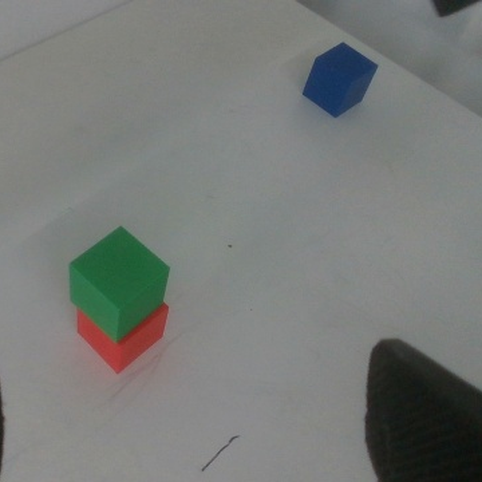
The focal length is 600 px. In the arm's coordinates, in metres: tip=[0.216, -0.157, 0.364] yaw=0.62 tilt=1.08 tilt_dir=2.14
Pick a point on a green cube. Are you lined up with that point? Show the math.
Green cube: at (119, 273)
Going straight down, the gripper lands: below the image
Offset right in the image ~ -0.021 m
Offset up in the image ~ 0.193 m
Image right, in the arm's axes = (cos(yaw), sin(yaw)) = (cos(0.62), sin(0.62)) = (0.814, 0.581)
Image up, in the arm's axes = (-sin(yaw), cos(yaw)) = (-0.581, 0.814)
Move = offset right * image right + offset up * image up = -0.021 * (0.814, 0.581) + 0.193 * (-0.581, 0.814) = (-0.129, 0.145) m
Goal = tip + move = (0.216, -0.157) + (-0.129, 0.145) = (0.087, -0.012) m
Length of the move = sqrt((-0.129)**2 + 0.145**2) = 0.194 m
Lined up (within 0.02 m)? 0.194 >= 0.02, so no
